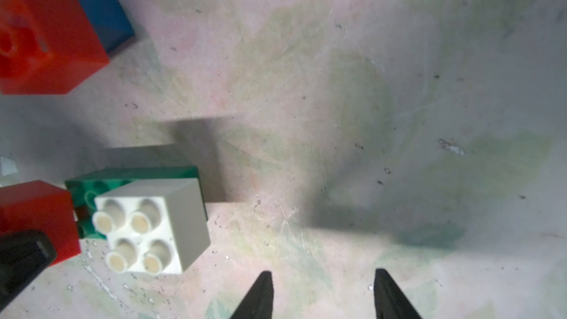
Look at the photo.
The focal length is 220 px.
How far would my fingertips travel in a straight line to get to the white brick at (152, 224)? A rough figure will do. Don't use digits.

seven centimetres

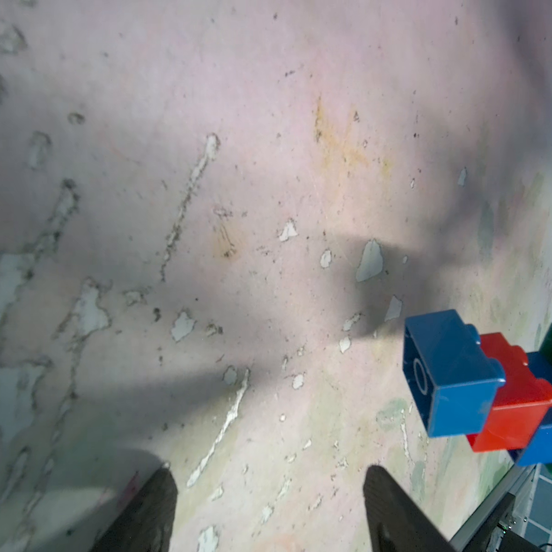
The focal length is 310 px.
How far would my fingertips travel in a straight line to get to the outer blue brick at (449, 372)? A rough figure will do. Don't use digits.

seven centimetres

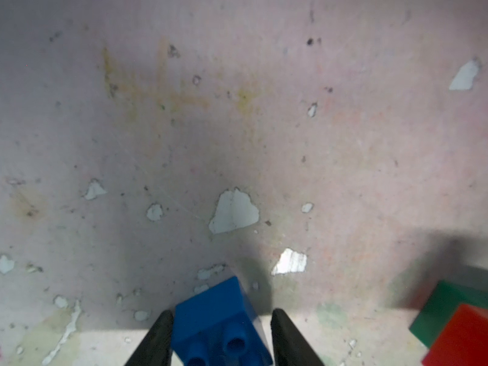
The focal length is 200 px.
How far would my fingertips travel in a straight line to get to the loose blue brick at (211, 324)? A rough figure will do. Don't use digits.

two centimetres

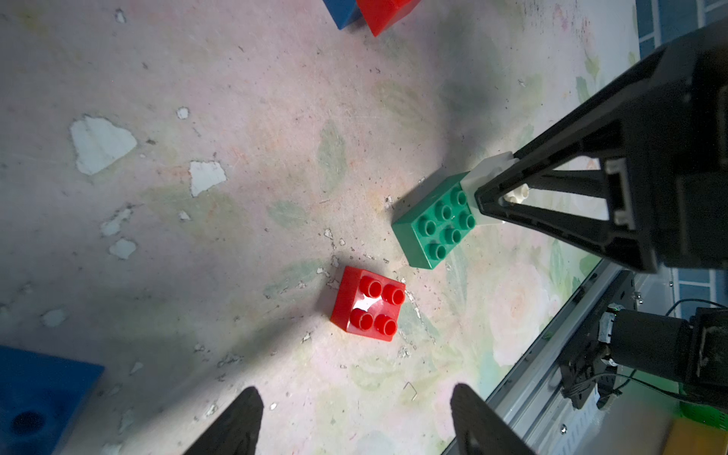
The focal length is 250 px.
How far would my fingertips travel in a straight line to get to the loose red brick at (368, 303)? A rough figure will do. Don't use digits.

four centimetres

